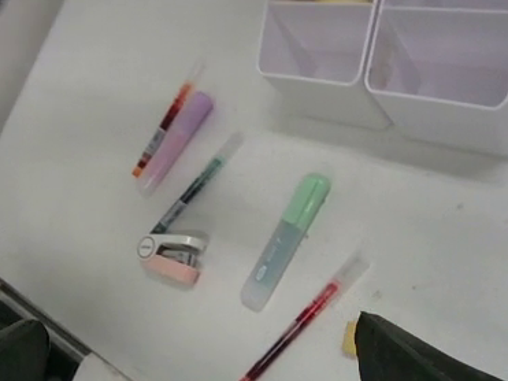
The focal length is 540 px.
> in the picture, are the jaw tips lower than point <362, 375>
nope
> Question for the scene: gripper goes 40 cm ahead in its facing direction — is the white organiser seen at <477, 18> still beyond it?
nope
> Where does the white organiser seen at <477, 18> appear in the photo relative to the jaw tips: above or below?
above
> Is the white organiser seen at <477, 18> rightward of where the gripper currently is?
yep
